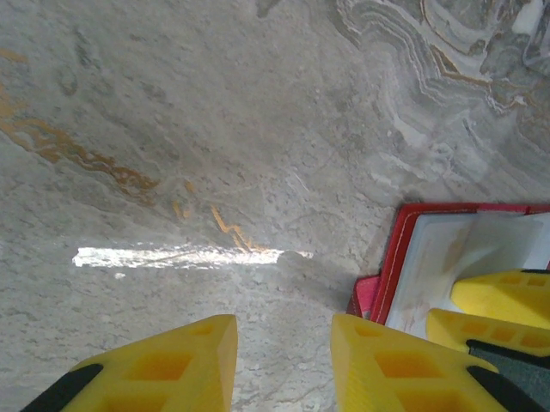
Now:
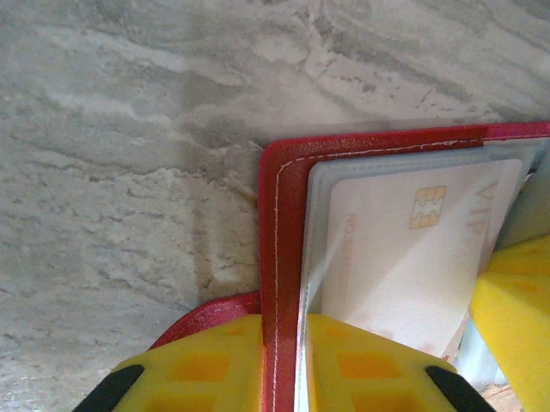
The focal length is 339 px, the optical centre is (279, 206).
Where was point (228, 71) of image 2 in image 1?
[421, 173]
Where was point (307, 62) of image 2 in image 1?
[444, 173]
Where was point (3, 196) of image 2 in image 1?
[339, 208]
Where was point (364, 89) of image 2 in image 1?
[458, 186]
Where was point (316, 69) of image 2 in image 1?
[446, 176]
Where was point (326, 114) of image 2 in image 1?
[443, 193]
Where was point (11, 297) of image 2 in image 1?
[315, 255]
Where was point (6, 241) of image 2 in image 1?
[329, 228]
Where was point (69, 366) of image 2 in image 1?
[312, 299]
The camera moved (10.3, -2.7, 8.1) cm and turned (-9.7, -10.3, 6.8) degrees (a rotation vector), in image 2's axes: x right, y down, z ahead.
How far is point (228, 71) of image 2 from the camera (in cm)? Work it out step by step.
Same point in image 1: (421, 173)
Lens distortion: small
Without the rotation = (421, 173) rotated by (9.7, 10.3, -6.8) degrees = (497, 84)
Parallax in x = 497 - 228 = 269 px
Pixels from centre = 497 - 279 = 218 px
Depth = (focal length * move right - pixels from centre * move ahead) / parallax = (339 * 10.3 - 218 * 8.1) / 269 = (3491.7 - 1765.8) / 269 = 1725.9 / 269 = 6.4 cm
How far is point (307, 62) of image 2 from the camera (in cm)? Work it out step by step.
Same point in image 1: (444, 173)
Lens distortion: small
Without the rotation = (444, 173) rotated by (9.7, 10.3, -6.8) degrees = (526, 79)
Parallax in x = 526 - 307 = 219 px
Pixels from centre = 526 - 279 = 247 px
Depth = (focal length * move right - pixels from centre * move ahead) / parallax = (339 * 10.3 - 247 * 8.1) / 219 = (3491.7 - 2000.7) / 219 = 1491 / 219 = 6.8 cm
